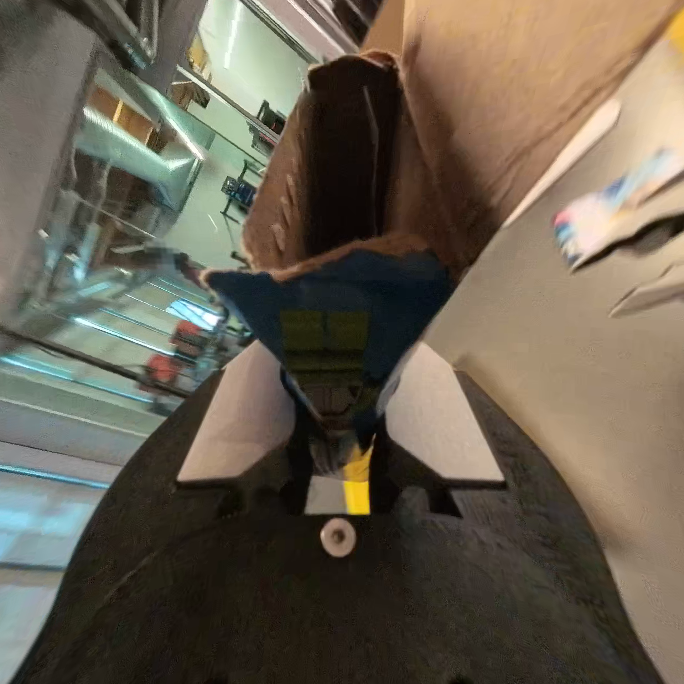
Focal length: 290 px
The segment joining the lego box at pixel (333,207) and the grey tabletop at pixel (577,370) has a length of 42 cm.
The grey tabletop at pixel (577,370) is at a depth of 36 cm.
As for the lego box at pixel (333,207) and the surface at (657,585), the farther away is the surface at (657,585).
